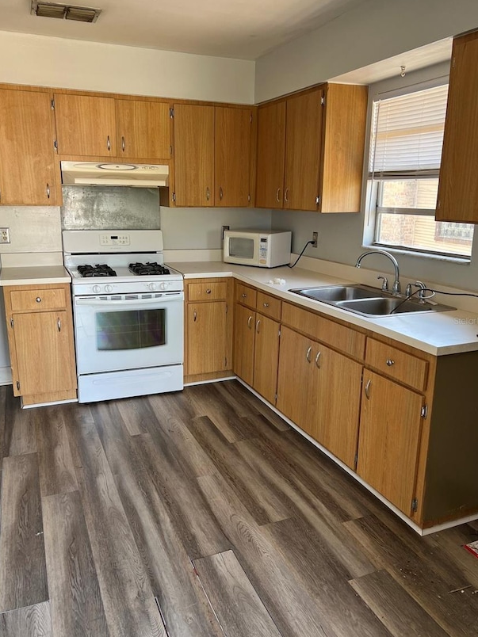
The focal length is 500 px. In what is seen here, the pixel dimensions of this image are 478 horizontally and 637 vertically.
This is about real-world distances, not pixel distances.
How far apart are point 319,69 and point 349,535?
109 inches

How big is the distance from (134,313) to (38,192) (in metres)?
1.11

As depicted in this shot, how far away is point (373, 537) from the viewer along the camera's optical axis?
2327 millimetres

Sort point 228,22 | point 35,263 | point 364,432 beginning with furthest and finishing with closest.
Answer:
point 35,263
point 228,22
point 364,432

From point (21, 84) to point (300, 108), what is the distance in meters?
1.94

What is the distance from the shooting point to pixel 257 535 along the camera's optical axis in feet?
7.66

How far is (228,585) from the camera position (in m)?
2.03

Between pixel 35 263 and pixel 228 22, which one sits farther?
pixel 35 263

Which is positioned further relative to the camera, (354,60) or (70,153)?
(70,153)

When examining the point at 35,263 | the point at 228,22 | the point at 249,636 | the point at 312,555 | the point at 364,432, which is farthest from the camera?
the point at 35,263

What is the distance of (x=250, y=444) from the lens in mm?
3169

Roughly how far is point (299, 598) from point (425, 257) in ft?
6.38

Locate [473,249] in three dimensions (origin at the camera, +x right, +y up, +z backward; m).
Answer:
(1.23, 0.36, -2.63)

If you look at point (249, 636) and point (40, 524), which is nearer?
point (249, 636)

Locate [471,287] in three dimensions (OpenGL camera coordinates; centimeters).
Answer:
(123, 17, -267)

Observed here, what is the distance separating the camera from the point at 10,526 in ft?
7.76

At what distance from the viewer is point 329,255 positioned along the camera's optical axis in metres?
3.85

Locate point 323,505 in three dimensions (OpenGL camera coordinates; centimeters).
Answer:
(43, -95, -257)

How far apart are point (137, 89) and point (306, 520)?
324 centimetres

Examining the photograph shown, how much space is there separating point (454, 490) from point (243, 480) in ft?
3.53

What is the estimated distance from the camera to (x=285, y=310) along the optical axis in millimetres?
3255

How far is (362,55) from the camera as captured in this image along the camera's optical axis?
2.84 m

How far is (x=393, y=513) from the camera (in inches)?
98.6
